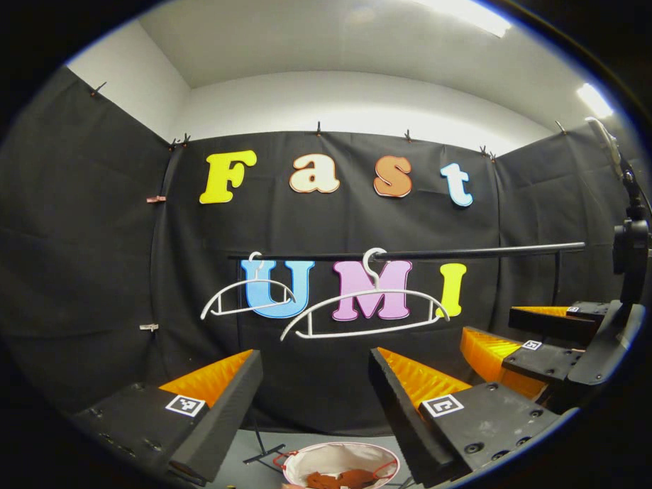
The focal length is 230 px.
The camera's distance to pixel (151,371) comes out to 27.4 inches.
The range from the camera to pixel (235,337) is 35.9 inches.
In this image, the depth of pixel (445,286) is roughly 37.6 inches.
In the comparison between pixel (179,162) and pixel (296,114), the closer to the camera is pixel (179,162).
The estimated depth of pixel (306,417) from the camera is 34.3 inches.
From the viewpoint of this photo, pixel (346,332) is 36.3 inches away.
